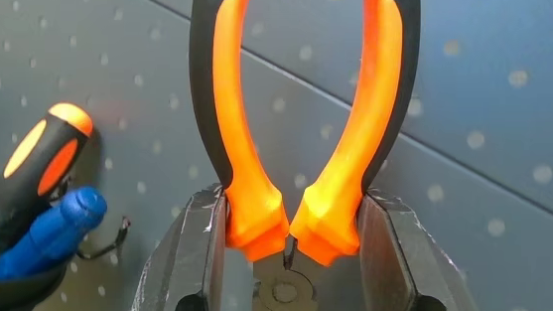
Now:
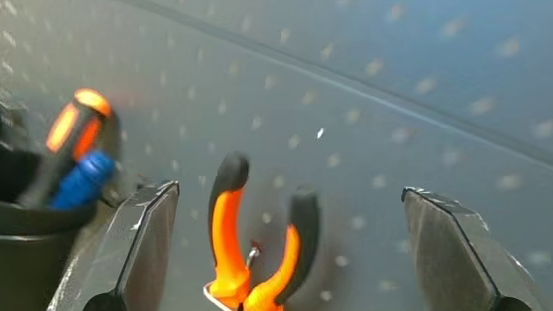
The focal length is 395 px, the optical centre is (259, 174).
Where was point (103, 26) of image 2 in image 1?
[97, 19]
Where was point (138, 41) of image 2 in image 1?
[145, 47]
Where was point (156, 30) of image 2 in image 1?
[173, 37]
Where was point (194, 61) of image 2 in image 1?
hidden
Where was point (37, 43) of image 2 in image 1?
out of view
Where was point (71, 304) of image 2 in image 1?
on the gripper
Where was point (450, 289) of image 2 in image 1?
on the gripper
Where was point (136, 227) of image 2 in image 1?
on the gripper
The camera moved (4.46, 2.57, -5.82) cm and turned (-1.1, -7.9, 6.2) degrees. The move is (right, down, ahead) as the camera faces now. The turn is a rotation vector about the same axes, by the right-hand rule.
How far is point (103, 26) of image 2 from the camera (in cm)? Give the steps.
In image 1: (97, 19)
Lens distortion: small
Corrected for the turn = (97, 19) rotated by (1.1, 7.9, -6.2) degrees = (141, 33)
Parallax in x = 141 - 103 = 38 px
Pixels from centre = 141 - 259 = -118 px
Depth = (focal length * move right - pixels from centre * move ahead) / parallax = (395 * 4.46 - (-118) * (-5.82)) / 38 = (1761.7 - 686.76) / 38 = 1074.94 / 38 = 28.3 cm
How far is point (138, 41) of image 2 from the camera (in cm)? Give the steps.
In image 1: (145, 47)
Lens distortion: small
Corrected for the turn = (145, 47) rotated by (1.1, 7.9, -6.2) degrees = (189, 53)
Parallax in x = 189 - 138 = 51 px
Pixels from centre = 189 - 259 = -70 px
Depth = (focal length * move right - pixels from centre * move ahead) / parallax = (395 * 4.46 - (-70) * (-5.82)) / 51 = (1761.7 - 407.4) / 51 = 1354.3 / 51 = 26.6 cm
